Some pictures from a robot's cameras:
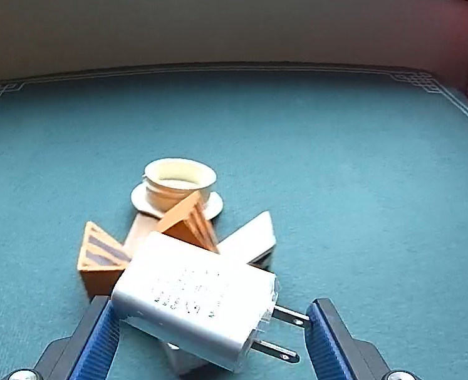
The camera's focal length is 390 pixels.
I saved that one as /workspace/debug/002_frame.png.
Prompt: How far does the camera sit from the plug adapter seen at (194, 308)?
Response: The photo places the plug adapter seen at (194, 308) at a depth of 104mm.

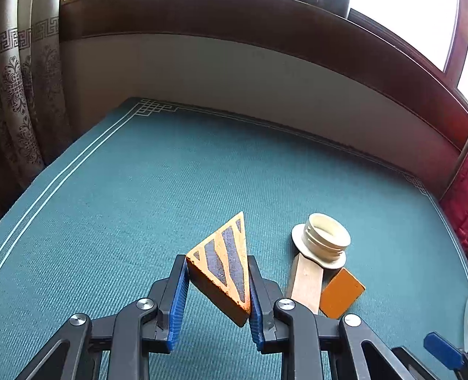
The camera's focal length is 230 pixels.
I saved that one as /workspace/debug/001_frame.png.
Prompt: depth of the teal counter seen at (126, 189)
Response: Looking through the camera, the teal counter seen at (126, 189) is about 228mm away.

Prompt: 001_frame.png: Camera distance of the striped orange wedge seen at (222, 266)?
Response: The striped orange wedge seen at (222, 266) sits 97mm from the camera.

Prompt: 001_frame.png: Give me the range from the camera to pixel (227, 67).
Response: The estimated depth of pixel (227, 67) from the camera is 384mm.

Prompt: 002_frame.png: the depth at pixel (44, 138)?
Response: Pixel (44, 138) has a depth from the camera of 368mm.

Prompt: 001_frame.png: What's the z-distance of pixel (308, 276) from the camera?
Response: From the lens, pixel (308, 276) is about 176mm away.

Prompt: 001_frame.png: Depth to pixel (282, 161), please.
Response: Seen from the camera, pixel (282, 161) lies at a depth of 340mm.

